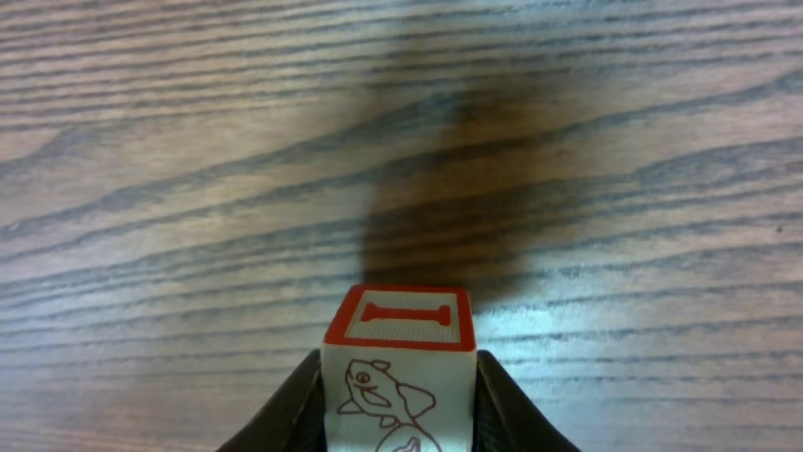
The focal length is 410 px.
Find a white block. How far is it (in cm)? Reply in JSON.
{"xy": [399, 347], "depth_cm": 7.8}
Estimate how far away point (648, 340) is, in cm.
10.5
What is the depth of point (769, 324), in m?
0.097
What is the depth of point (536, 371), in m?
0.114
